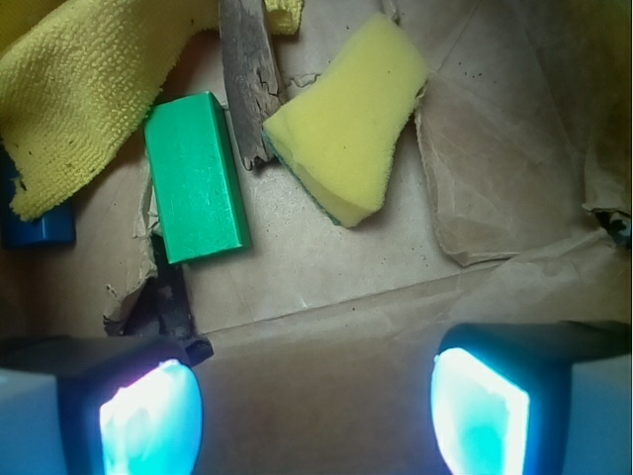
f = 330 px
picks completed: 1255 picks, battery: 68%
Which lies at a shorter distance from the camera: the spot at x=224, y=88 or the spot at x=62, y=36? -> spot at x=62, y=36
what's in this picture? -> a yellow sponge, a green block, a yellow cloth and a strip of weathered wood are lying on worn brown cardboard, with glowing gripper fingers in front.
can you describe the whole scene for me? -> a gripper with two brightly lit bluish fingers is over a worn, torn brown cardboard surface. a green block sits next to a strip of old wood and a yellow sponge, with a yellow cloth at the upper left. part of a blue object pokes out from under the cloth.
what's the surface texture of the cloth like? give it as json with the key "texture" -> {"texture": "fuzzy and looped, like terry or microfibre"}
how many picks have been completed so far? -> 1255 picks
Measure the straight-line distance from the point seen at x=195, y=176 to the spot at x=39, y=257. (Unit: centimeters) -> 9.1
